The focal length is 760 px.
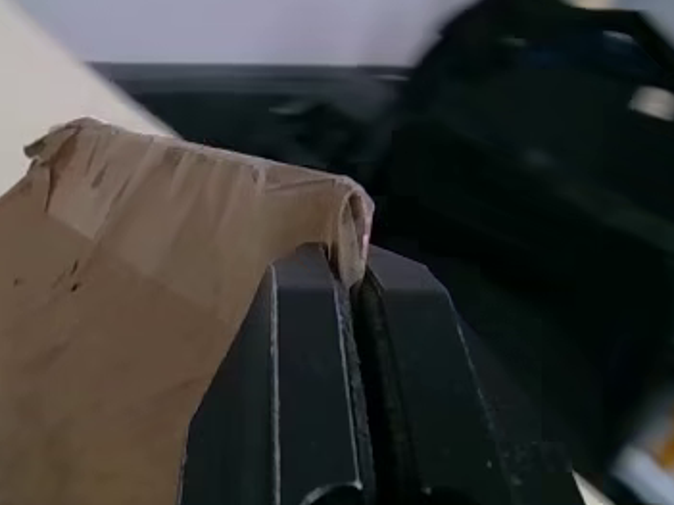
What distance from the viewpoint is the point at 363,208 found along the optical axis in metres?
0.095

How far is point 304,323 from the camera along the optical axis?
73 millimetres

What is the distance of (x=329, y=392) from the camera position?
66 mm

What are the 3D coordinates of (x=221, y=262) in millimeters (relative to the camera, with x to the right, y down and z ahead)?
(-19, 2, 122)

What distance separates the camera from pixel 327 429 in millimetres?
63

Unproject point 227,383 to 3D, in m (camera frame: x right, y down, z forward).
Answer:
(-0.010, 0.012, 0.069)

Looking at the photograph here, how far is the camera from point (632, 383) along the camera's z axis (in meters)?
0.948

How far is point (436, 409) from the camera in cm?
6.6

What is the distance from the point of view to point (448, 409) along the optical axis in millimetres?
66

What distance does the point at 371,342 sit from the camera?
7.4 cm

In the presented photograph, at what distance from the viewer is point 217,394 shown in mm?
69

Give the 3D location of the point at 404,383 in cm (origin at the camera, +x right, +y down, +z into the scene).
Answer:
(0.6, 1.1, 6.8)
